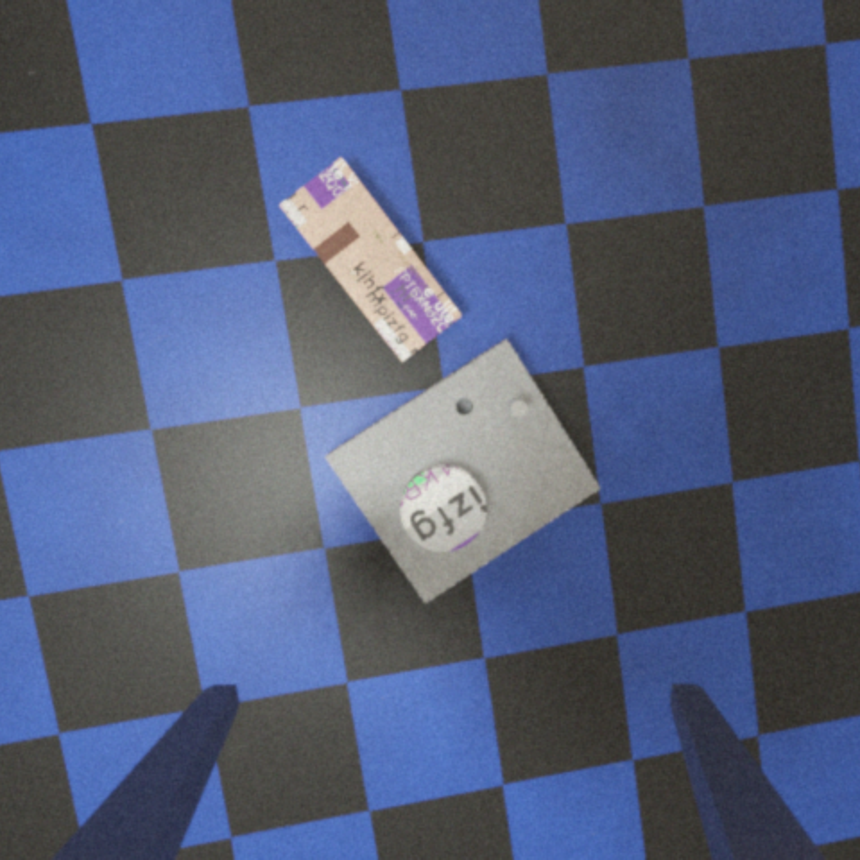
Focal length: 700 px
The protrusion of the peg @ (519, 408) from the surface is 1 centimetre.
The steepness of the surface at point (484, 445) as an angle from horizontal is 0°.
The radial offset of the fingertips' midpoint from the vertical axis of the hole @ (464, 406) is 5 centimetres.
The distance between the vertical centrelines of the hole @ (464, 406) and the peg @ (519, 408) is 2 centimetres.
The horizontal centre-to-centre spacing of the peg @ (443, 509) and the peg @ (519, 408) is 4 centimetres.
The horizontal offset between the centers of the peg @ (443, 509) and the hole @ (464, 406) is 4 centimetres.
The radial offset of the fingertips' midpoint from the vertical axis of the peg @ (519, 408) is 6 centimetres.
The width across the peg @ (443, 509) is 3 centimetres.
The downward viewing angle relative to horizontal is 84°.
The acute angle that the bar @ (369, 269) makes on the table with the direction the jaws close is 53°.
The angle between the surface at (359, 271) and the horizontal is 0°.
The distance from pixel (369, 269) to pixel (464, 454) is 7 centimetres.
